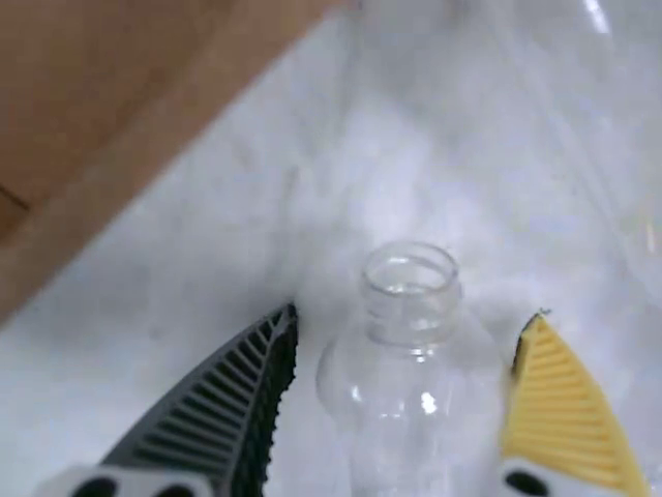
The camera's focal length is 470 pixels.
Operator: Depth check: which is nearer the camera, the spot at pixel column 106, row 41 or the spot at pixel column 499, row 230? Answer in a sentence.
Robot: The nearer to the camera, of the spot at pixel column 106, row 41 and the spot at pixel column 499, row 230, is the spot at pixel column 106, row 41.
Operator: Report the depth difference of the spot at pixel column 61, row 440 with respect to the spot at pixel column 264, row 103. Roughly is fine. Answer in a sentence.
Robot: The additional distance from the camera to the spot at pixel column 61, row 440, beyond the spot at pixel column 264, row 103, is 5 cm.
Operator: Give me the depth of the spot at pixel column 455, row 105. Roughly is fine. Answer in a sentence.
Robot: The distance between the lens and the spot at pixel column 455, row 105 is 9 cm.
